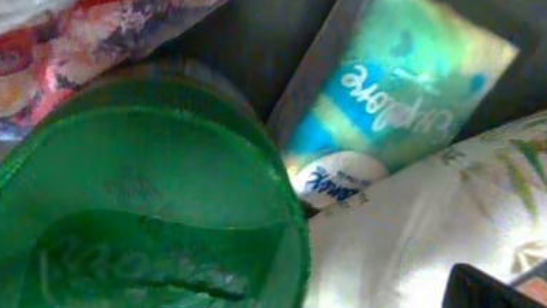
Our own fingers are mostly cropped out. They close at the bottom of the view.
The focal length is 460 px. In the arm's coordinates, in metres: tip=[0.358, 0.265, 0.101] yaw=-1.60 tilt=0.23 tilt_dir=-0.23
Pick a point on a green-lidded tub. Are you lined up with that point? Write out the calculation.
Green-lidded tub: pixel (142, 234)
Where the gripper would land: (215, 293)
Gap right in the image ≈ -0.014 m
Gap up in the image ≈ 0.016 m
Image right, in the arm's axes = (cos(yaw), sin(yaw)) = (cos(-1.60), sin(-1.60)) = (-0.029, -1.000)
Image up, in the arm's axes = (-sin(yaw), cos(yaw)) = (1.000, -0.029)
Move = gap right × image right + gap up × image up = -0.014 × (-0.029, -1.000) + 0.016 × (1.000, -0.029) = (0.016, 0.014) m
New position = tip + move = (0.358, 0.265) + (0.016, 0.014) = (0.374, 0.279) m
Distance to move = √(0.016² + 0.014²) = 0.021 m
Lined up (within 0.02 m)? 0.021 ≥ 0.02, so no
